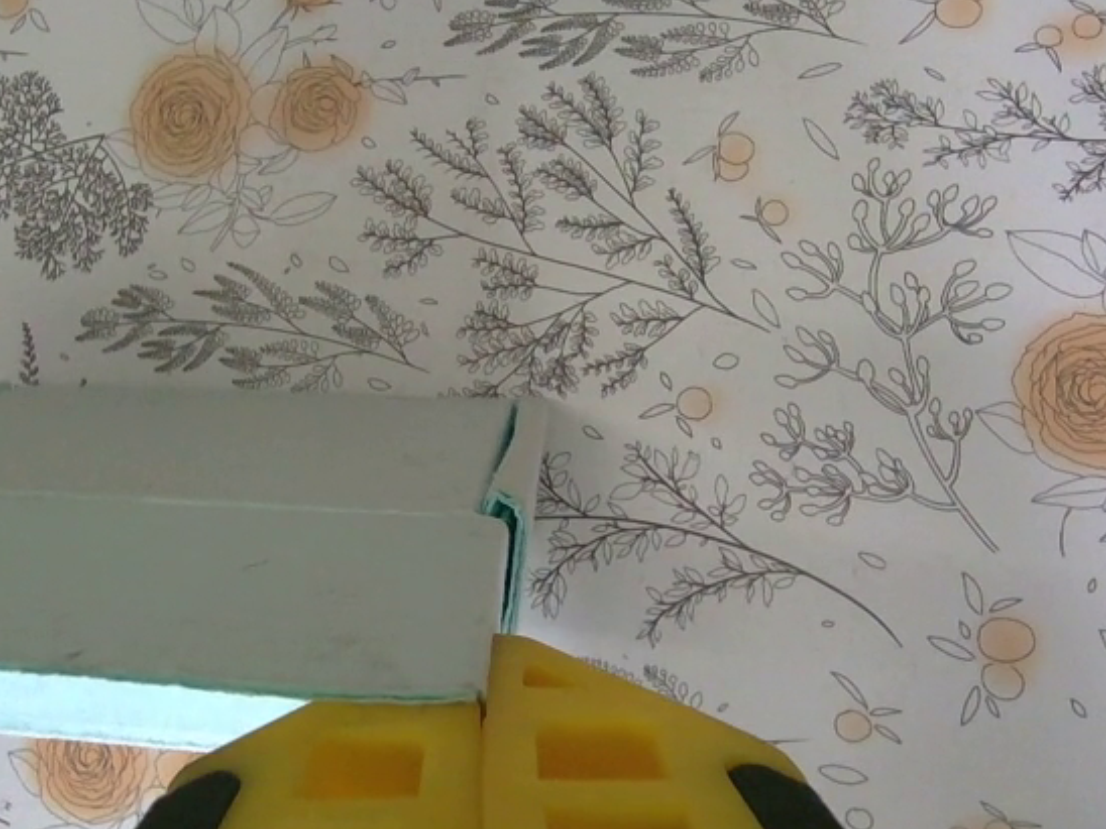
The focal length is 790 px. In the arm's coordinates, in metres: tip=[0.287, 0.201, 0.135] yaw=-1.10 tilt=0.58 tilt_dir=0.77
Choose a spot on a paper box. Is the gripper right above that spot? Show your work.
Paper box: at (114, 563)
Where the gripper would land: (564, 565)
Gap right in the image ≈ -0.047 m
Gap up in the image ≈ 0.014 m
Image right, in the arm's axes = (cos(yaw), sin(yaw)) = (cos(-1.10), sin(-1.10)) = (0.454, -0.891)
Image up, in the arm's axes = (-sin(yaw), cos(yaw)) = (0.891, 0.454)
Move = gap right × image right + gap up × image up = -0.047 × (0.454, -0.891) + 0.014 × (0.891, 0.454) = (-0.009, 0.048) m
New position = tip + move = (0.287, 0.201) + (-0.009, 0.048) = (0.278, 0.249) m
Distance to move = √((-0.009)² + 0.048²) = 0.049 m
Lined up (within 0.02 m)? 0.049 ≥ 0.02, so no
